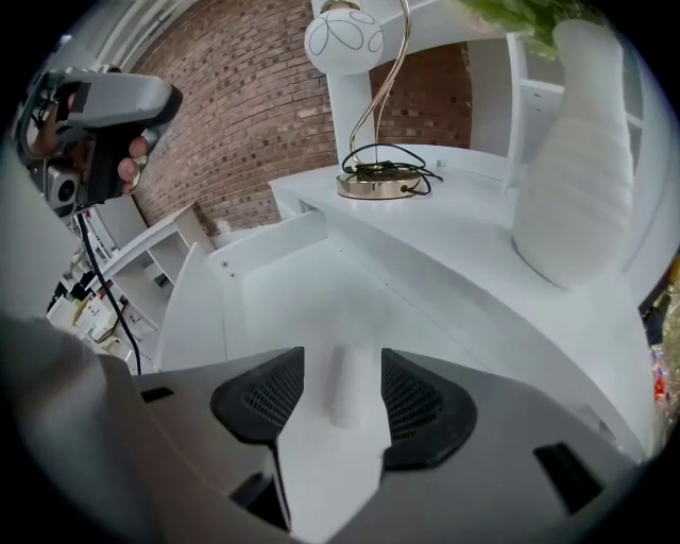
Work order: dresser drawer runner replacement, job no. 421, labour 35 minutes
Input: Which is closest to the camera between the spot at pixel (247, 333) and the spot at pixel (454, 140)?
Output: spot at pixel (247, 333)
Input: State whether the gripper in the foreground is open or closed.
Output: The gripper is open, with a gap between its two black pads.
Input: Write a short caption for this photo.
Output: Gripper over an open white drawer
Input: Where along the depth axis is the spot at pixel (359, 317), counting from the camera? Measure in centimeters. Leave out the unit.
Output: 22.9
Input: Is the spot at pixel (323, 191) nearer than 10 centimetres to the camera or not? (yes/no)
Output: no
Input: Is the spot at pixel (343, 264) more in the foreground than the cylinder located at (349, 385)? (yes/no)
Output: no
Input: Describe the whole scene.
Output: A gripper with black textured pads reaches toward an open white drawer in a piece of white furniture. A gold-based lamp with its cord bundled around it and a white vase with greenery stand on top, in front of a brick-patterned wall. At the left, a hand holds another grey and black device with a cable hanging from it.
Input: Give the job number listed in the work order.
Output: Job no. 421
